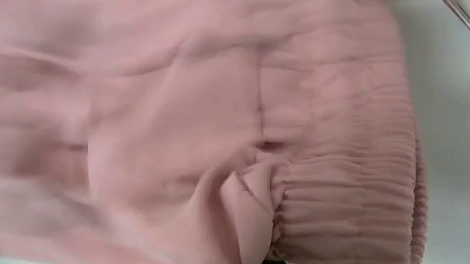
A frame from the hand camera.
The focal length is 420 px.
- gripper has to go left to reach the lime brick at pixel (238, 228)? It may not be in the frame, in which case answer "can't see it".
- can't see it
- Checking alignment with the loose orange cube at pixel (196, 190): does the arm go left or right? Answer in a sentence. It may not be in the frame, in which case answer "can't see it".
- can't see it
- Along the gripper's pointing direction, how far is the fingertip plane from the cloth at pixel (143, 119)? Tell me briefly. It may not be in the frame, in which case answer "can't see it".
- Roughly 6.3 centimeters.
